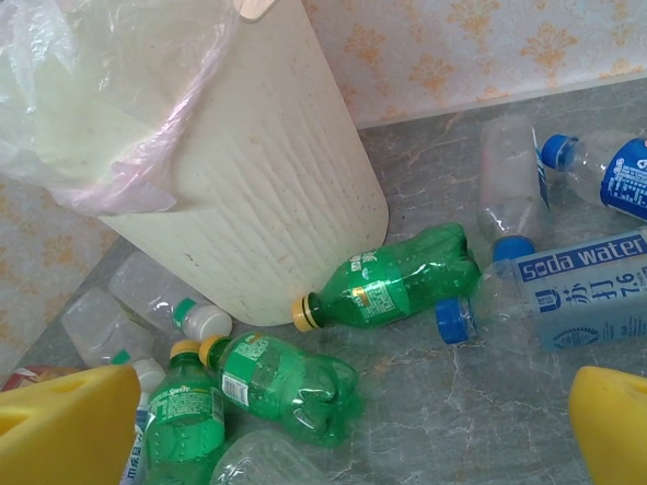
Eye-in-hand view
Q1. To get my fingers lined up with the yellow cap, which way and how far do I move sideways? I need it in centimetres. Positive means right.
A1. -4.6

Q2. Compute the distance between the fingertips and the blue-labelled bottle. I need it in centimetres.
A2. 29.9

Q3. how much further forward from the jaw tips to the yellow cap
I need it in centimetres.
A3. 22.7

